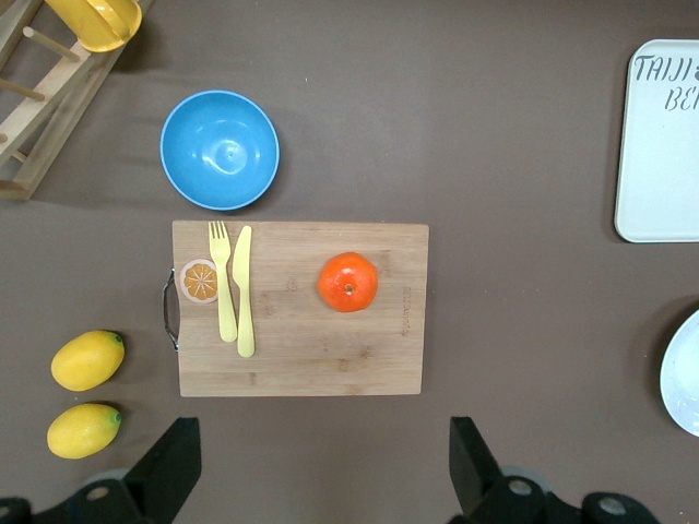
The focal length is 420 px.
Which is further into the scene, point (x=144, y=495) or the orange located at (x=347, y=282)?
=> orange located at (x=347, y=282)
